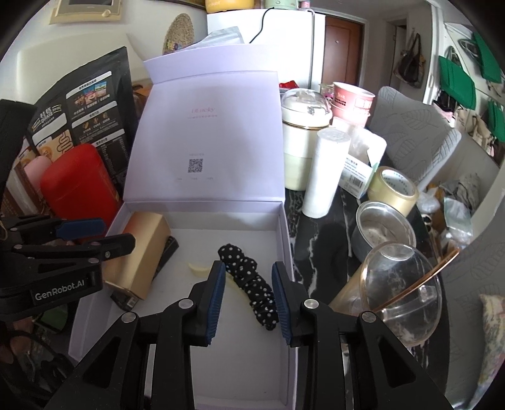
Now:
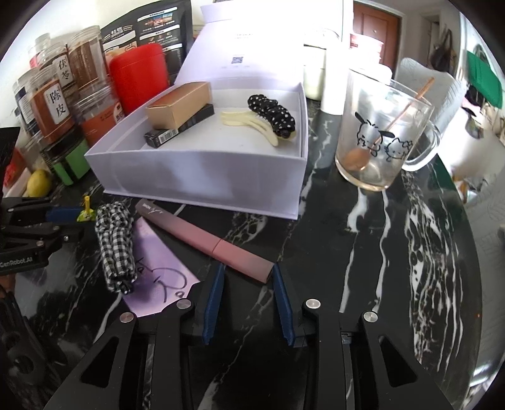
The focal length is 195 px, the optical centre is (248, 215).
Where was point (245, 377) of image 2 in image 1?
out of view
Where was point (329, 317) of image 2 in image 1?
on the gripper
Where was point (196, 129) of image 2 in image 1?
[164, 281]
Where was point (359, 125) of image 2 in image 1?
hidden
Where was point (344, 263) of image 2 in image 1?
out of view
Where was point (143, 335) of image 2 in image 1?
on the gripper
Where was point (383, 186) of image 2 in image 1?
hidden
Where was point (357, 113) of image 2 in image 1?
hidden
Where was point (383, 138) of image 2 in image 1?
hidden
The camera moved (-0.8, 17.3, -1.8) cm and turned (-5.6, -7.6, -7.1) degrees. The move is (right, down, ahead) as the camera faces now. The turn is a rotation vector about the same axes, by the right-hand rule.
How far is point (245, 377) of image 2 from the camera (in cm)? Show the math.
Same point in image 1: out of view, so can't triangulate
Estimated depth ≈ 8.7 cm
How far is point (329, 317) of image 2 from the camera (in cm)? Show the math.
Same point in image 1: it moves with the camera, so can't triangulate
Estimated depth ≈ 6.6 cm
